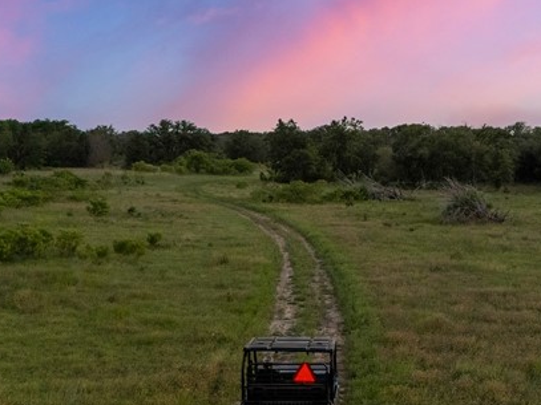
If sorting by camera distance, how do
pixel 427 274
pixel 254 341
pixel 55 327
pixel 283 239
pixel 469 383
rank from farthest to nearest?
1. pixel 283 239
2. pixel 427 274
3. pixel 55 327
4. pixel 469 383
5. pixel 254 341

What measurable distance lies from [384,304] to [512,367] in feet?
21.2

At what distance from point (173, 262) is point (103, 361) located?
13.4 m

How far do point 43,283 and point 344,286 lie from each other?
387 inches

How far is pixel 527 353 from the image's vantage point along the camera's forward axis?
1605 centimetres

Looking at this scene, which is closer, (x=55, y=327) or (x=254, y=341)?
(x=254, y=341)

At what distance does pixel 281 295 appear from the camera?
23946 millimetres

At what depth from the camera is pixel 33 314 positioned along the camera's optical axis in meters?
21.5

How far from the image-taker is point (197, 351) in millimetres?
17316

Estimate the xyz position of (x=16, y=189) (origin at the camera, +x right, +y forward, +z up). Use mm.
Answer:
(-18272, 58242, 900)

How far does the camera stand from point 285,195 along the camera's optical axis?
202 feet

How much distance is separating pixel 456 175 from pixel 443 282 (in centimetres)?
5238

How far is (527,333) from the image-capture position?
1795cm

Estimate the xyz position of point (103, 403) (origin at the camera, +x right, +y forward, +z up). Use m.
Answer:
(-2.87, 13.63, -3.57)

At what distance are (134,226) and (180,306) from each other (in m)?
20.2

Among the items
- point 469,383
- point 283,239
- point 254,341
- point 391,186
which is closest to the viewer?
point 254,341

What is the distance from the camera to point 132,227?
135 ft

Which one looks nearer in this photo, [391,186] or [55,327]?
[55,327]

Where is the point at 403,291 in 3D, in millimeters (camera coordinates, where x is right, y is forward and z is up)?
(4314, 23121, -2864)

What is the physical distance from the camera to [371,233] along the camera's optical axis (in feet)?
125

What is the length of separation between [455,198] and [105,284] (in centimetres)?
2518

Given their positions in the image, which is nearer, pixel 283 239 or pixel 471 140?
pixel 283 239

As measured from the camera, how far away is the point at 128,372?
51.8ft
